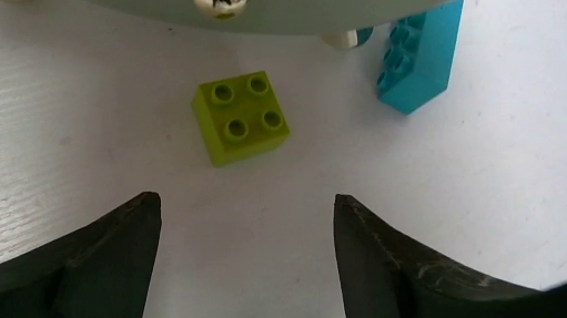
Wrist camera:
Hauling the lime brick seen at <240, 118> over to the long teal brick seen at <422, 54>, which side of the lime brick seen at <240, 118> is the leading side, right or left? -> Right
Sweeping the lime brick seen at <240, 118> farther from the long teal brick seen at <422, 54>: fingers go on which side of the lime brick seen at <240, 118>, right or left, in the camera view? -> Right
